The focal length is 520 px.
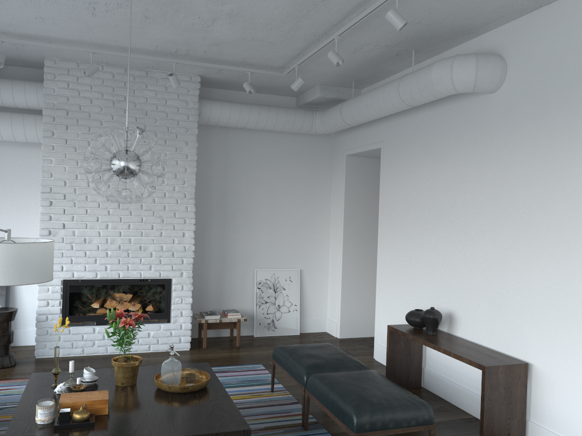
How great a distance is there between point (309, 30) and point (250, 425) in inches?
129

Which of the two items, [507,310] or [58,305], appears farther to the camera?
[58,305]

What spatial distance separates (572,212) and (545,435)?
158 cm

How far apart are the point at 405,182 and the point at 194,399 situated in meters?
3.21

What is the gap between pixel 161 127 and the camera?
234 inches

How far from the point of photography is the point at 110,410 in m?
3.21

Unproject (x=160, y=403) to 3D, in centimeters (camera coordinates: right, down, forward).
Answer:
(-84, 119, 335)

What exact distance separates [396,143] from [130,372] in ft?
11.9

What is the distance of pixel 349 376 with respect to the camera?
3815 mm

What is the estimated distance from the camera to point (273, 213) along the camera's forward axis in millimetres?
7051

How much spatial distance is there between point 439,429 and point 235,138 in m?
4.29

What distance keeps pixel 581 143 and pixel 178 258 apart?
4.25 meters

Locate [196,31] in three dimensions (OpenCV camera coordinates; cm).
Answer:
(-83, -165, 461)

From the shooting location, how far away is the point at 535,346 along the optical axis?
12.5ft

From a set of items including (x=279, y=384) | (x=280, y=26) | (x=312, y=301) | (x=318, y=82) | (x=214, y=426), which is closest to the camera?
(x=214, y=426)

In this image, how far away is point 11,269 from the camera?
2440mm

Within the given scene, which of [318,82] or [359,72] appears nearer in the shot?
[359,72]

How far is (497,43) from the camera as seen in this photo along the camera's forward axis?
428 centimetres

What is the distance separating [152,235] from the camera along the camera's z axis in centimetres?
595

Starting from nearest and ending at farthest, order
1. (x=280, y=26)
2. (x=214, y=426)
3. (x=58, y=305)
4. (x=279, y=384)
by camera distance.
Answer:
1. (x=214, y=426)
2. (x=280, y=26)
3. (x=279, y=384)
4. (x=58, y=305)

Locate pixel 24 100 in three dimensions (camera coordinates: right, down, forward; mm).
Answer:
(-2867, -1271, 5604)

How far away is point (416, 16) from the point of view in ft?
13.5
